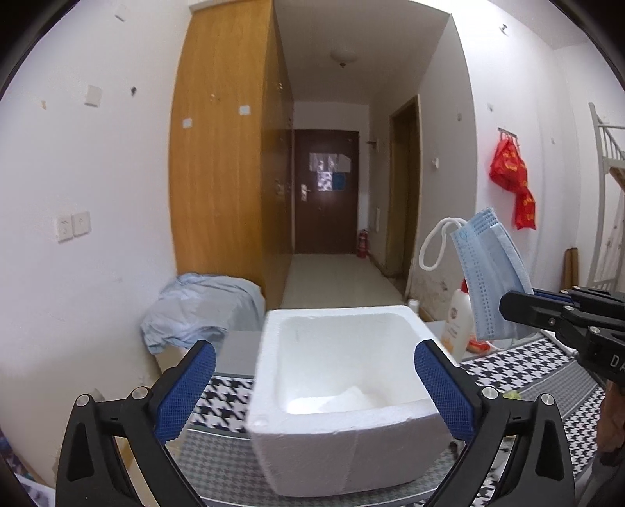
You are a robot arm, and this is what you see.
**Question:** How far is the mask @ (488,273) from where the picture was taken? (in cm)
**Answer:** around 12.7 cm

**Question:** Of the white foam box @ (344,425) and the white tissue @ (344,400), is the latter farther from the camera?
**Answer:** yep

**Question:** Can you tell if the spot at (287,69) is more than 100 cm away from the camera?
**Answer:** yep

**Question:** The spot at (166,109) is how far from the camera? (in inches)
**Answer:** around 38.3 in

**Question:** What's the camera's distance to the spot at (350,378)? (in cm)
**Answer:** around 31.0 cm

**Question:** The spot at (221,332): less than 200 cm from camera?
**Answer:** yep

